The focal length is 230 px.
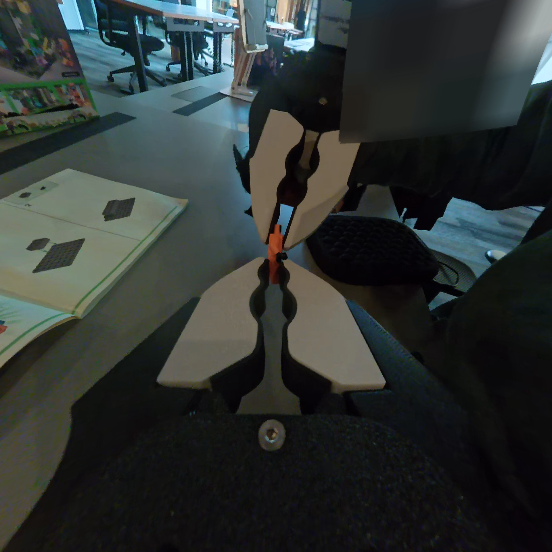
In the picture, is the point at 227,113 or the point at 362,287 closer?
the point at 362,287

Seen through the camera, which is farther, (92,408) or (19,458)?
(19,458)

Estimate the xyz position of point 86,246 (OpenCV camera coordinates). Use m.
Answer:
(-0.196, -0.030, 0.239)

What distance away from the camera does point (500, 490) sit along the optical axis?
154mm

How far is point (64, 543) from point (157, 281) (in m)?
0.218

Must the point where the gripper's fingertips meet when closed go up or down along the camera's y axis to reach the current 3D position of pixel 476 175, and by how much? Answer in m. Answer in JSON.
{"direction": "up", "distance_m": 0.109}

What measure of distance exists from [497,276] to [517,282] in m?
0.020

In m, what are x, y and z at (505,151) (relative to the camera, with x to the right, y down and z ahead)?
(0.252, -0.136, 0.254)

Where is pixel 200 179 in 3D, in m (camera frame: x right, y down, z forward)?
(-0.122, -0.157, 0.377)

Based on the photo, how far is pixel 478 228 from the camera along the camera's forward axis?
2092 mm

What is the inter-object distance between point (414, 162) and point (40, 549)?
336 mm

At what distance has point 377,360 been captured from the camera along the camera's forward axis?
0.070m

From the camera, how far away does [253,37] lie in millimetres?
822

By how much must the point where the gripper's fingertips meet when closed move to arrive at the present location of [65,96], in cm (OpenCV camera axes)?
(-36.3, -30.2, 25.7)

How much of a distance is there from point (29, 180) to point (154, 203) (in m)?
0.155

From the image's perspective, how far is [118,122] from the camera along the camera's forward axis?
0.462 meters

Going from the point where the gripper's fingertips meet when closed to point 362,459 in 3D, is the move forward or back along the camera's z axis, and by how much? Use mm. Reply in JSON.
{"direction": "back", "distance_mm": 98}

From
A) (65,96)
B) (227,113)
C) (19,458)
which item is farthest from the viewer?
(227,113)

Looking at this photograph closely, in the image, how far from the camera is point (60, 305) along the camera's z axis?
0.630 feet

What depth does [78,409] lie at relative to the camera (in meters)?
0.151

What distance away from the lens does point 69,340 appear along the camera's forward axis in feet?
0.594

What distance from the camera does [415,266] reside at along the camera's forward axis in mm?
299

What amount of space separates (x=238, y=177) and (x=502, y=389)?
1.384 feet

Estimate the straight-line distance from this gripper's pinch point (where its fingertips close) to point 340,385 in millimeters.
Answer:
92

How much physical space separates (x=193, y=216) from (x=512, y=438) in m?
0.367

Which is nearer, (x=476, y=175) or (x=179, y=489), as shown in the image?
(x=179, y=489)

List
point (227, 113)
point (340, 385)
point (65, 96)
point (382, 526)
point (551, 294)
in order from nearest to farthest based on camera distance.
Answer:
1. point (382, 526)
2. point (340, 385)
3. point (551, 294)
4. point (65, 96)
5. point (227, 113)
